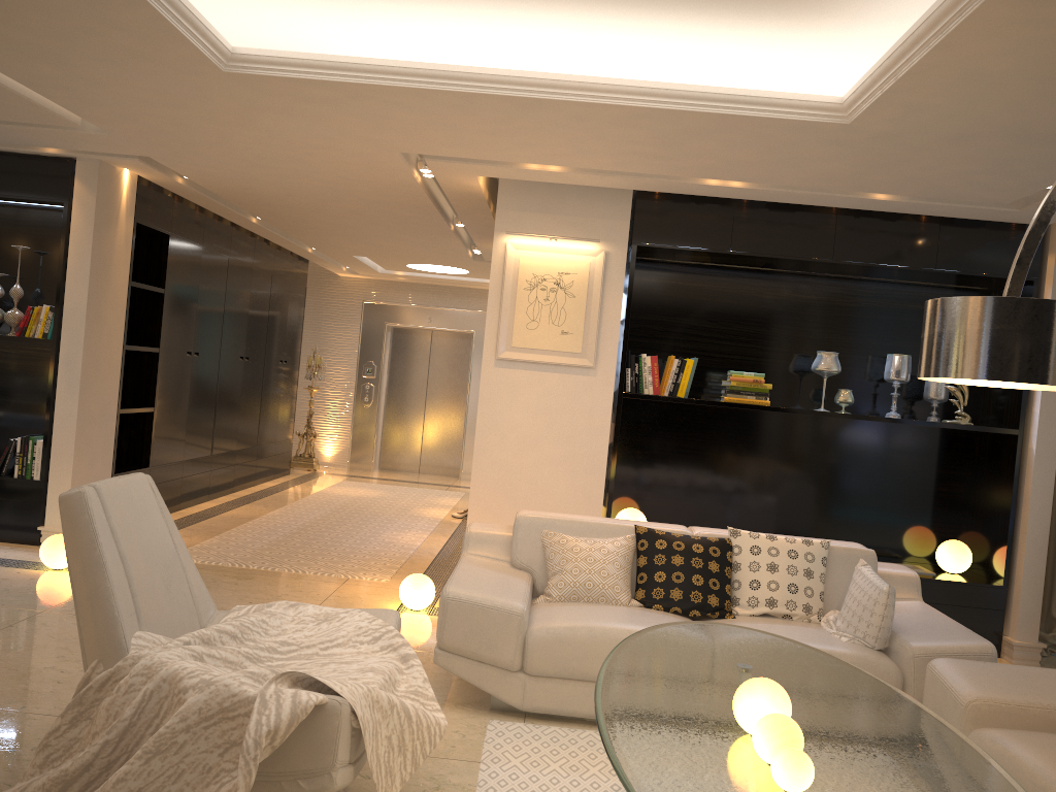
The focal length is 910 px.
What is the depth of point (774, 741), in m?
2.056
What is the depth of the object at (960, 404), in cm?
570.8
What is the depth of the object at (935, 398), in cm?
595.6
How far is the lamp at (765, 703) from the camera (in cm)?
228.7
